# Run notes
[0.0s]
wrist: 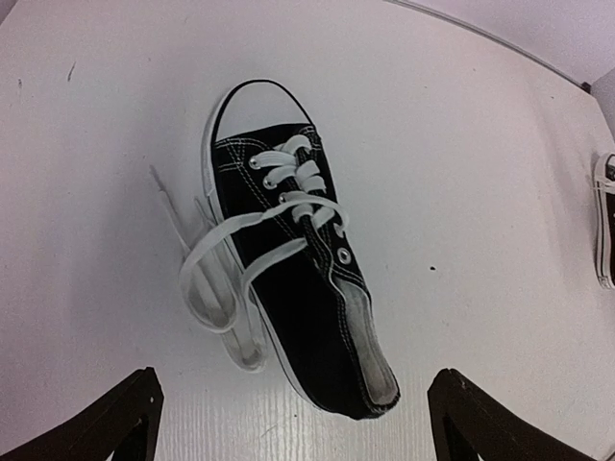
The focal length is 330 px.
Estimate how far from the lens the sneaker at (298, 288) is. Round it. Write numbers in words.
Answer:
eight inches
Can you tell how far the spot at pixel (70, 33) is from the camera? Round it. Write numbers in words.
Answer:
ten inches
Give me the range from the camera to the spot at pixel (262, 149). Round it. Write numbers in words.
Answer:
eight inches
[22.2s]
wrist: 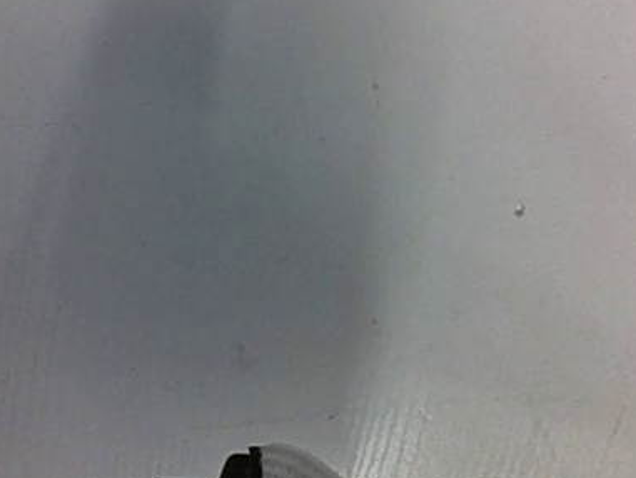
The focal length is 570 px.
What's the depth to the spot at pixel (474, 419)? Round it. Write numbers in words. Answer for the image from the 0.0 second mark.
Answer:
three inches
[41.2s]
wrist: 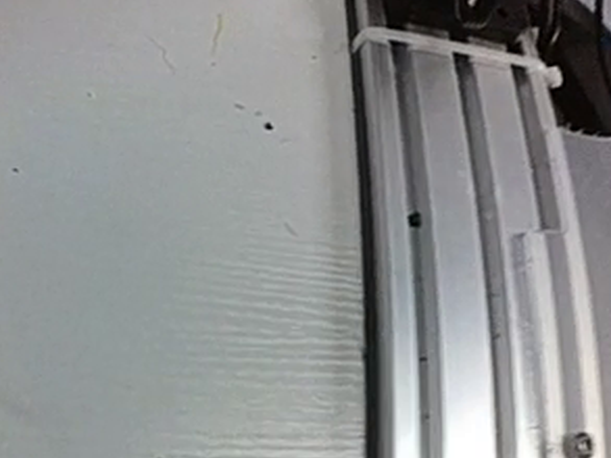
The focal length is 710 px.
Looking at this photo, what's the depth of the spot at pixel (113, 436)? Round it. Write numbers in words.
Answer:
eight inches
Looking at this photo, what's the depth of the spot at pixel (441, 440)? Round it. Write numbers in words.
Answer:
nine inches
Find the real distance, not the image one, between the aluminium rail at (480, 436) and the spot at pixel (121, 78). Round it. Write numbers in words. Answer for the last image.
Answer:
seven inches
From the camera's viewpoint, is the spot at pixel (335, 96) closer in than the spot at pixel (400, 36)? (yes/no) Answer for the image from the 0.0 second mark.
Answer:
yes
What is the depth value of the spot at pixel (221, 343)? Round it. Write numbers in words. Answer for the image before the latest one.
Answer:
seven inches
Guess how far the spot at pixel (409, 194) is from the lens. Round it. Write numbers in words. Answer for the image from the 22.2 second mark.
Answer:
seven inches
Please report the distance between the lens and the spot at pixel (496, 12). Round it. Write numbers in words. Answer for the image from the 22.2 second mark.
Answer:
seven inches
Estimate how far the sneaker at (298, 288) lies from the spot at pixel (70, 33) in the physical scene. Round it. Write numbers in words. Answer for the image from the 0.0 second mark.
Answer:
fourteen inches
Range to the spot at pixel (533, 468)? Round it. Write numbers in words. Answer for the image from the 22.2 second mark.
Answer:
seven inches
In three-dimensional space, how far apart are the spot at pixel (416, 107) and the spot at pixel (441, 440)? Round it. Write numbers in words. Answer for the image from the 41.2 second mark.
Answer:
five inches
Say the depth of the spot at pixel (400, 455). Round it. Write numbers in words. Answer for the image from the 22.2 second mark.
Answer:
seven inches
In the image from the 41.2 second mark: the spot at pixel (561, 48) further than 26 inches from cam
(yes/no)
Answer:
no
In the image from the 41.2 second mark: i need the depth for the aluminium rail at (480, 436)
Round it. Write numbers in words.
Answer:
nine inches
